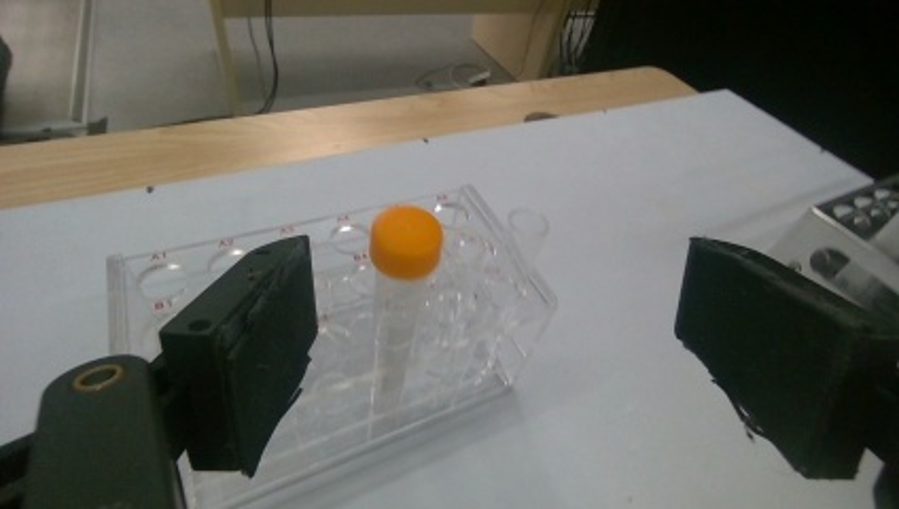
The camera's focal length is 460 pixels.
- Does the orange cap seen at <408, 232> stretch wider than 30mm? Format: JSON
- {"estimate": false}
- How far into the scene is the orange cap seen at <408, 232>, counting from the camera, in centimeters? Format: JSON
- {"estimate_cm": 13.1}
